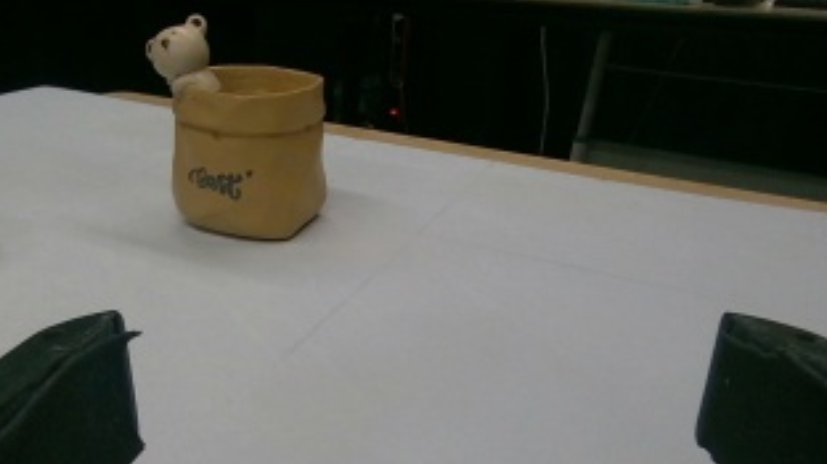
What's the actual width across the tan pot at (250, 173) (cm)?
7 cm.
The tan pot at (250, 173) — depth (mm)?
289 mm.
